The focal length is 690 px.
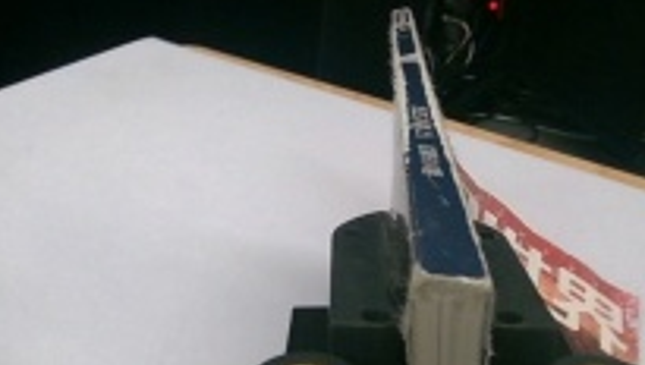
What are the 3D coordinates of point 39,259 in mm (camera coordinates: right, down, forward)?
(-141, 39, 346)

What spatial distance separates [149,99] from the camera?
515mm

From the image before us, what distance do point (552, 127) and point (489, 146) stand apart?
157.6cm

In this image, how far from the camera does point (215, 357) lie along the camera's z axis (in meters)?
0.29

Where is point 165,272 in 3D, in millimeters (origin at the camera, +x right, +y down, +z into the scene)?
(-77, 45, 339)

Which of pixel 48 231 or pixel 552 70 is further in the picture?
pixel 552 70

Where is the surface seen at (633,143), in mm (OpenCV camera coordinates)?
(748, -94, 1617)

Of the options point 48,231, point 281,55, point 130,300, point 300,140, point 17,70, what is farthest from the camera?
point 281,55

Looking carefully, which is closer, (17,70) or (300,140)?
(300,140)

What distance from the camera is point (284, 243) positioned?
36.3cm

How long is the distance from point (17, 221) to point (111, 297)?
0.287 feet

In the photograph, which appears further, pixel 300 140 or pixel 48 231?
pixel 300 140

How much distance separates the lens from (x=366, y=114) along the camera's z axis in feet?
1.66

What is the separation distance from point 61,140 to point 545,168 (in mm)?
316

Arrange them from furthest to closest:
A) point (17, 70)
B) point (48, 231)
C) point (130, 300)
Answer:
1. point (17, 70)
2. point (48, 231)
3. point (130, 300)

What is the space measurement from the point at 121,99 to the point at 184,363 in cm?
27.9

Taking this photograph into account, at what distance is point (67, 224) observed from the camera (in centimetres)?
37.2

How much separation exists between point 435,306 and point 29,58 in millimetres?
1116

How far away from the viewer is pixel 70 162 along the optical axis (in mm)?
432

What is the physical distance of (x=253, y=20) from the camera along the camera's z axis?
4.496 feet

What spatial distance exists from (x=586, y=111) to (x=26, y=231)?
1.63 m

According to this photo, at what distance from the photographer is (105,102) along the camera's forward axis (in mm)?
508

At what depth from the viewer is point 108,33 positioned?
1161 mm
